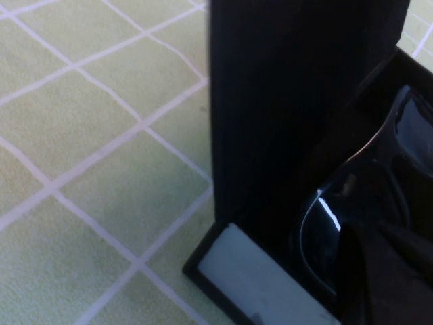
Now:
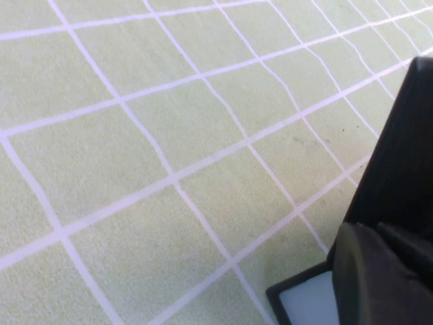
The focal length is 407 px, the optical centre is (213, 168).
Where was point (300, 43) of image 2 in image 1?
[193, 6]
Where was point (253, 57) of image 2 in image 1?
[138, 32]
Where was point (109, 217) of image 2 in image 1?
out of view
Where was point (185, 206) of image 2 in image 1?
[71, 215]
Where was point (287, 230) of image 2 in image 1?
[204, 209]
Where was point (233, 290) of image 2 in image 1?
[143, 294]
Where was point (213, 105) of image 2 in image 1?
[93, 95]
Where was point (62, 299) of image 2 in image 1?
out of view
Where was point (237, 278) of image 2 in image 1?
[147, 280]
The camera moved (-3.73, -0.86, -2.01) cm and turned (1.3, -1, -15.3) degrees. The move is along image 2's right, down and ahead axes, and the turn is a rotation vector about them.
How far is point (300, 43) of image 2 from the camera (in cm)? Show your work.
Match in image 1: (193, 6)
Lens distortion: small
Without the rotation = (193, 6) rotated by (-1.3, 1, 15.3) degrees = (242, 18)
Disparity in x = 242 - 300 = -58 px
Pixels from centre = 242 - 213 = 29 px
Depth = (focal length · move right - pixels from centre · move ahead) / disparity = (407 · (-3.73) - 29 · (-2.01)) / (-58) = (-1518.11 - (-58.29)) / (-58) = -1459.82 / (-58) = 25.2 cm
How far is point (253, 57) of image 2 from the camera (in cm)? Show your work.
Match in image 1: (138, 32)
Lens distortion: small
Without the rotation = (138, 32) rotated by (-1.3, 1, 15.3) degrees = (183, 29)
Disparity in x = 183 - 253 = -70 px
Pixels from centre = 183 - 213 = -30 px
Depth = (focal length · move right - pixels from centre · move ahead) / disparity = (407 · (-3.73) - (-30) · (-2.01)) / (-70) = (-1518.11 - 60.3) / (-70) = -1578.41 / (-70) = 22.5 cm
